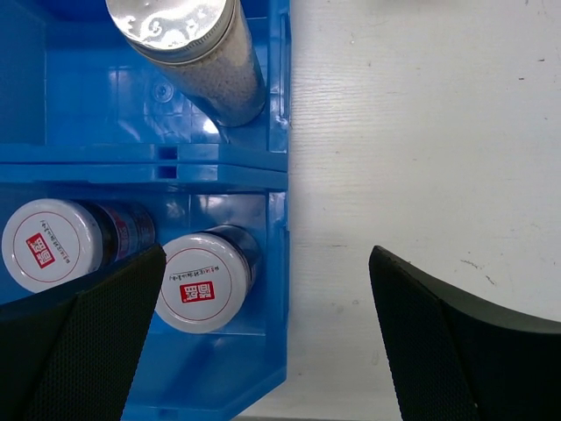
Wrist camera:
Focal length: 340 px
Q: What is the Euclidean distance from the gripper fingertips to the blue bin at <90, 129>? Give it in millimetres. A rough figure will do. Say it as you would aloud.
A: two hundred forty-seven millimetres
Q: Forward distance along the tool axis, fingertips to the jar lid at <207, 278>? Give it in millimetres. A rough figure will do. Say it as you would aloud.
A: nineteen millimetres
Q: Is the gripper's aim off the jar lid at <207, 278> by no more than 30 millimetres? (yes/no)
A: no
